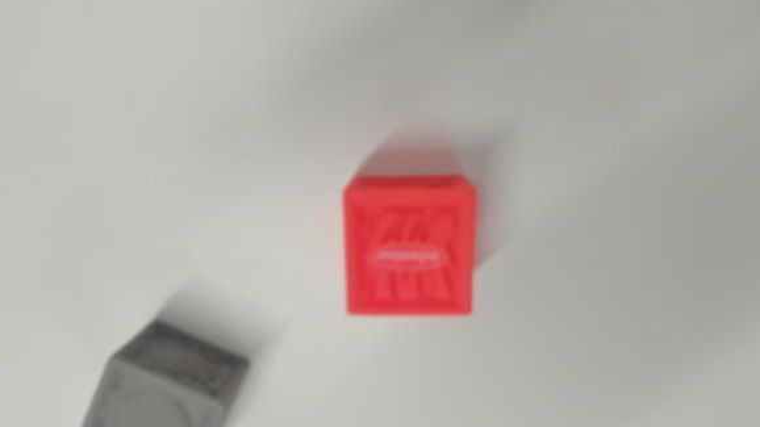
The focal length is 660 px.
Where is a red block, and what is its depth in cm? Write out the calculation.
Location: (409, 225)
Opposite edges: (346, 245), (474, 245)
Apparent size = 474 - 346 = 128 px
Real size ≈ 5.3 cm
Depth = focal length * real size / apparent size = 660 * 5.3 / 128 = 27.3 cm
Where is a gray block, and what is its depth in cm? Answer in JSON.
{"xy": [167, 390], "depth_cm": 29.5}
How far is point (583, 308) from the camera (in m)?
0.334
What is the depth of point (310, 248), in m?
0.326
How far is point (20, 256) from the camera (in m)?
0.330
